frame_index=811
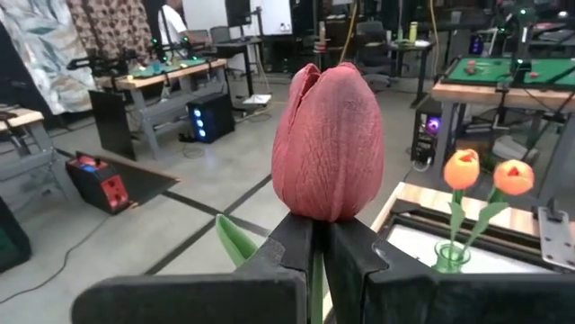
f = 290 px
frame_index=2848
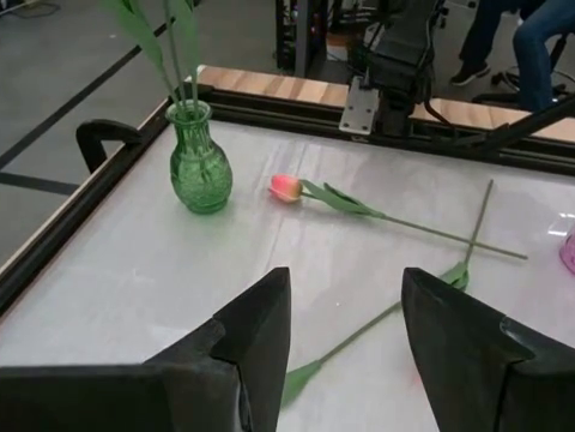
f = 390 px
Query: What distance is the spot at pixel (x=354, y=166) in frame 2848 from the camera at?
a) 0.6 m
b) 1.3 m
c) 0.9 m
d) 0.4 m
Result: a) 0.6 m
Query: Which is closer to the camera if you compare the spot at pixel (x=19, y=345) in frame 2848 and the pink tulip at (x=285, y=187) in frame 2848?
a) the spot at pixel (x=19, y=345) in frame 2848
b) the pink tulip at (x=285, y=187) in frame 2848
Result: a) the spot at pixel (x=19, y=345) in frame 2848
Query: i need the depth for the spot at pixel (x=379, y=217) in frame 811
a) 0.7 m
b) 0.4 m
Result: a) 0.7 m
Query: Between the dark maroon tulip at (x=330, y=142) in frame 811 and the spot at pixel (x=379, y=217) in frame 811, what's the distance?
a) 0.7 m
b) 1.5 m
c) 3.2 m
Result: a) 0.7 m
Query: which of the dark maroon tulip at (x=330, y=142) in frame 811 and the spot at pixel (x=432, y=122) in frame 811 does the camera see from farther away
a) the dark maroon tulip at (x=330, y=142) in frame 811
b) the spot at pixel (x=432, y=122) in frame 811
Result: b) the spot at pixel (x=432, y=122) in frame 811
